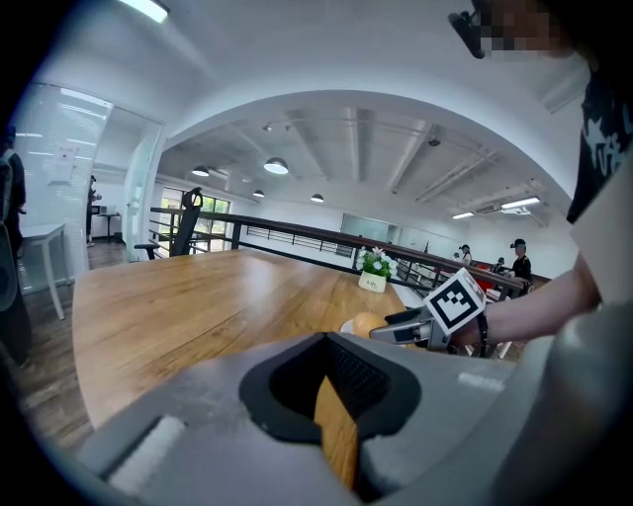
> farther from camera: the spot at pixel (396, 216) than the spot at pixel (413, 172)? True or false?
true
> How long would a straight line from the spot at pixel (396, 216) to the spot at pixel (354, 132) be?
roughly 3.4 m
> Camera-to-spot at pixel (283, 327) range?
roughly 0.3 m
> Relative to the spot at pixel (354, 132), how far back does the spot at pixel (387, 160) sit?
roughly 0.9 m
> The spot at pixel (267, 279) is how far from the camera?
roughly 0.6 m
